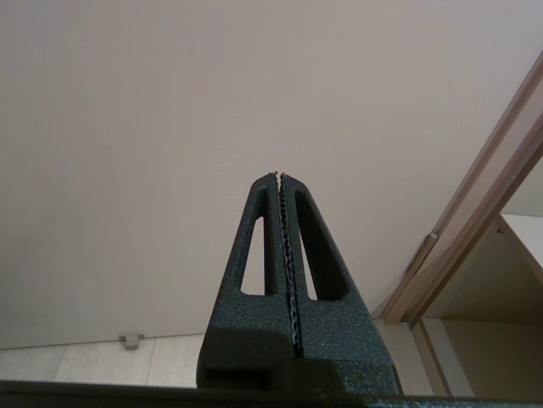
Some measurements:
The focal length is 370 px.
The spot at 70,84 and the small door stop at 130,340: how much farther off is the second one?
around 13.5 inches
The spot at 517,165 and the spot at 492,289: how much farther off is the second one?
around 7.9 inches
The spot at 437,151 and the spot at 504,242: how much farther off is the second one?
around 4.2 inches
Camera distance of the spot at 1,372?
around 27.6 inches
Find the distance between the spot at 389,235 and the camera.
around 28.5 inches
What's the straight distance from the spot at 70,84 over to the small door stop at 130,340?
around 22.1 inches
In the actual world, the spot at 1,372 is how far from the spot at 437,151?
around 36.8 inches
